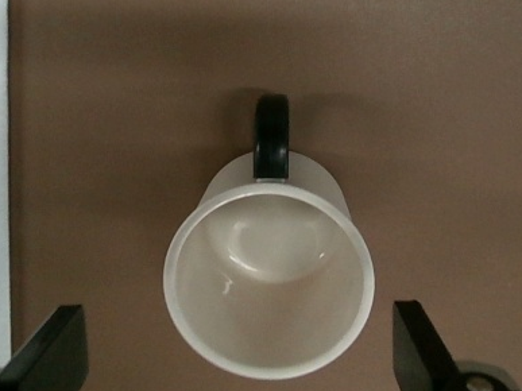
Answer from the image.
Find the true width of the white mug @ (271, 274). 3.6 in
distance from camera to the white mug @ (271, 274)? 12.6 in
